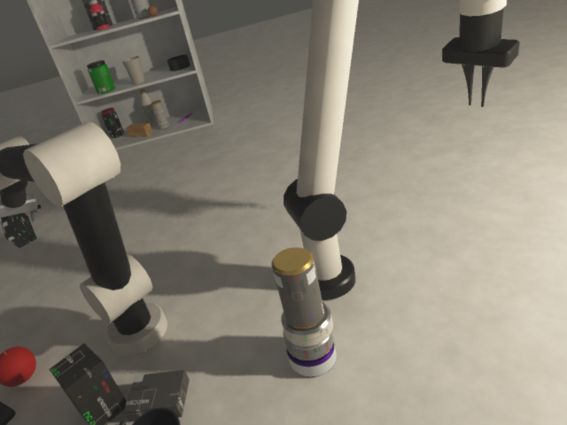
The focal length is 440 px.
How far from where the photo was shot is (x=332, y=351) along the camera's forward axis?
2.489ft

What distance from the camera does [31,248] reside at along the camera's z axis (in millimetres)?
1353

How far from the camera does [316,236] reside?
2.732 feet

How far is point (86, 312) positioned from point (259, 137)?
100.6 cm

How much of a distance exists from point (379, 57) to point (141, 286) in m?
2.05

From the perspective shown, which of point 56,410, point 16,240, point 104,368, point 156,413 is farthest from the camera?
point 16,240

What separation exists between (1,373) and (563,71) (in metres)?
2.02

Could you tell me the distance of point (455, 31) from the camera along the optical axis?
100.96 inches

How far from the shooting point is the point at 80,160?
61.8cm

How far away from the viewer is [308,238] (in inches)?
34.06

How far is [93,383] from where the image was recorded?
70.6cm

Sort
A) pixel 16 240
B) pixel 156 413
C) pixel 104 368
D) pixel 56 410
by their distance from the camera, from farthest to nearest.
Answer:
pixel 16 240
pixel 56 410
pixel 104 368
pixel 156 413

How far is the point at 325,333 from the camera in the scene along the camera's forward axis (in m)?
0.72

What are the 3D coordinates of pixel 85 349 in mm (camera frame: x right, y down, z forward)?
(-348, 240, 740)

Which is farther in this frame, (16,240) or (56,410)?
(16,240)

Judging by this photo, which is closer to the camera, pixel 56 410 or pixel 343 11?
pixel 343 11

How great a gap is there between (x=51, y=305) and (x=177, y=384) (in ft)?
1.70

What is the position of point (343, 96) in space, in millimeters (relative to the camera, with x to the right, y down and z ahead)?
(100, -196, 744)

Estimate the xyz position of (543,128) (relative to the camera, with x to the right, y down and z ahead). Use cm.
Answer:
(77.0, -24.9, 136.4)

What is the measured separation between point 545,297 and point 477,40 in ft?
1.54

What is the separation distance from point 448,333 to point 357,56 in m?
2.10

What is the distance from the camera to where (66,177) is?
23.77 inches
